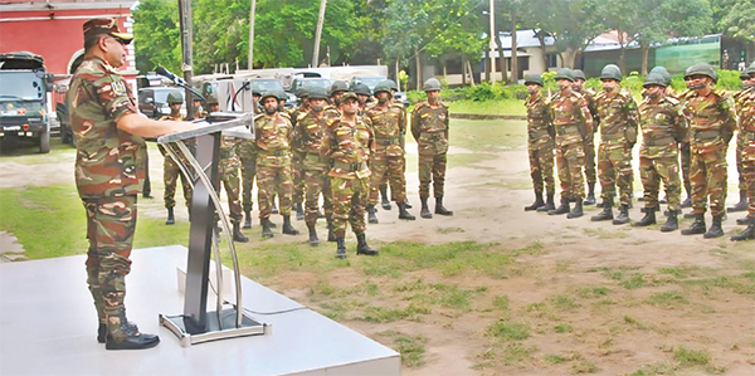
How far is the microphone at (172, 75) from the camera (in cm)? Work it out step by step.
Edges: (155, 67), (185, 84)
True span parallel to the image plane ≈ 13.1 cm
Span in pixels = √((185 - 155)² + (84 - 67)²) = 34 px
Focal length ≈ 970 px
Distance from the camera = focal length · true span / span in pixels = 970 · 13.1 / 34 = 373.7 cm
